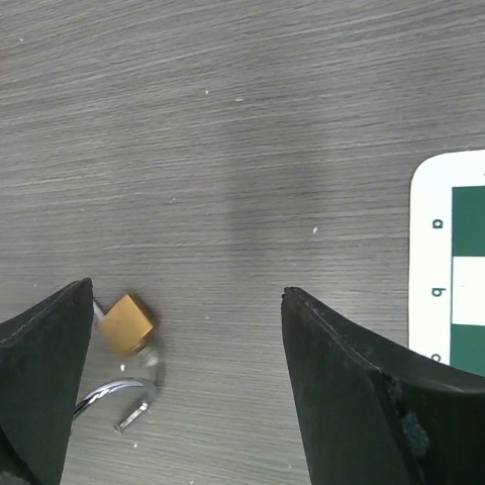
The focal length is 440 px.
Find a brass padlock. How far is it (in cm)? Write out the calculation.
Pixel: (127, 322)
Edge pixels: (110, 309), (146, 345)
Apparent span = sqrt((146 - 110)**2 + (345 - 309)**2) = 51 px
True span ~ 3.6 cm
Depth = focal length * true span / apparent span = 440 * 3.6 / 51 = 31.1 cm
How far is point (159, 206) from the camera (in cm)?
29.7
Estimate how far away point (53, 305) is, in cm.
11.9
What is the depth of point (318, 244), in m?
0.261
